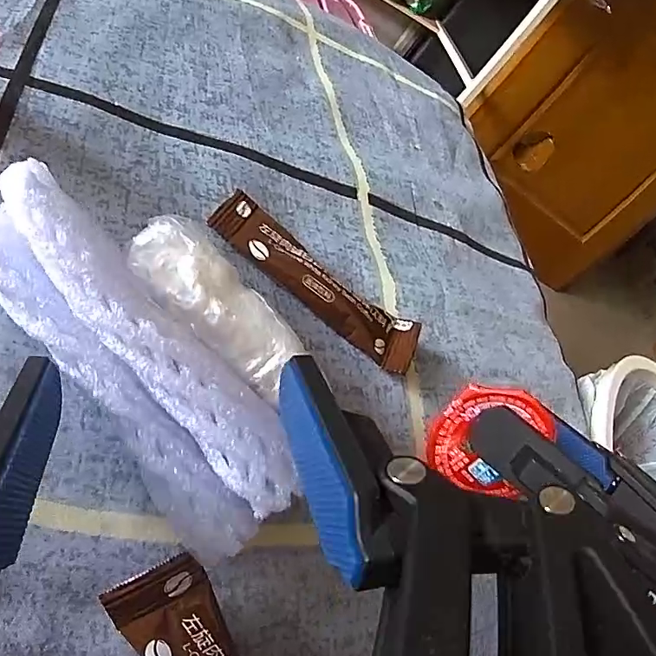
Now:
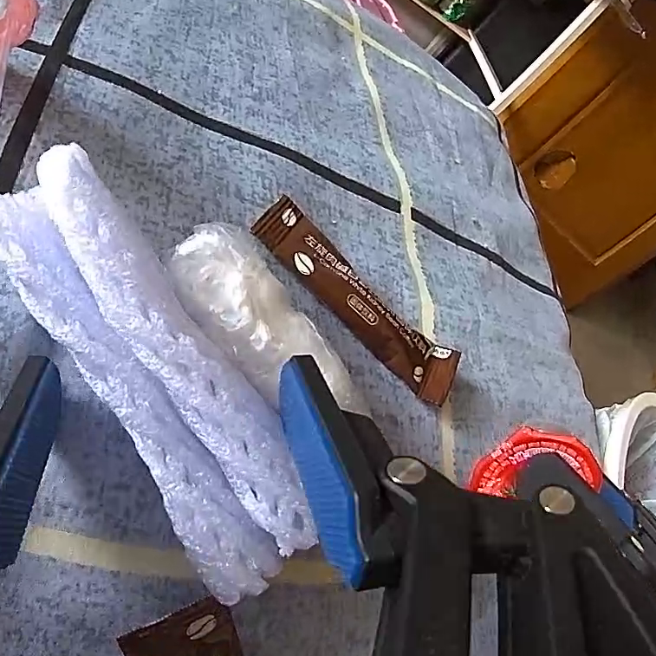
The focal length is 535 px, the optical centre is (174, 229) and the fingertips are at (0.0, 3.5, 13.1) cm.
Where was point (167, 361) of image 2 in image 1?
[130, 345]
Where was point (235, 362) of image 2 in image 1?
[195, 339]
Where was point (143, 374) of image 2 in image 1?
[111, 359]
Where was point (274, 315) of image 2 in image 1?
[226, 292]
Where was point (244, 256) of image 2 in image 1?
[195, 241]
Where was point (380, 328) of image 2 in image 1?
[338, 304]
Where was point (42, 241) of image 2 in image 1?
[12, 250]
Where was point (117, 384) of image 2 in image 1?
[87, 369]
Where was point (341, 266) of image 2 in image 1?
[296, 250]
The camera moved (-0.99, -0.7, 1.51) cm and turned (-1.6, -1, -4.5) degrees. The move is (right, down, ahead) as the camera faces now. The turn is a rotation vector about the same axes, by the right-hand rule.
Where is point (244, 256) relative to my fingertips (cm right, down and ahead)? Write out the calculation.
In image 1: (195, 241)
Lens distortion: small
With the camera's turn undone = (195, 241) rotated by (1.6, 1, 4.5) degrees = (204, 228)
Parallax in x = 204 - 244 = -40 px
Pixels from centre = 204 - 174 = 30 px
Depth = (focal length * move right - pixels from centre * move ahead) / parallax = (535 * (-0.99) - 30 * 1.51) / (-40) = (-529.65 - 45.3) / (-40) = -574.95 / (-40) = 14.4 cm
Right of the camera = (x - centre x) * depth / focal length = (244 - 174) * 14.4 / 535 = 1.9 cm
Down from the camera = (y - centre y) * depth / focal length = (256 - 229) * 14.4 / 535 = 0.7 cm
Offset = (right, down, depth) - fingertips = (1.9, 0.7, 14.4) - (0.0, 3.5, 13.1) = (1.9, -2.8, 1.3) cm
Would closing now pinch that exact spot? no
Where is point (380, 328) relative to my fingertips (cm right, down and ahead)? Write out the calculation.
In image 1: (338, 304)
Lens distortion: too large to triangulate
Depth ~ 17.1 cm
Right of the camera ~ 7.1 cm
Down from the camera ~ 3.4 cm
Offset = (right, down, depth) - fingertips = (7.1, 3.4, 17.1) - (0.0, 3.5, 13.1) = (7.1, -0.1, 4.0) cm
Would closing now pinch that exact spot? no
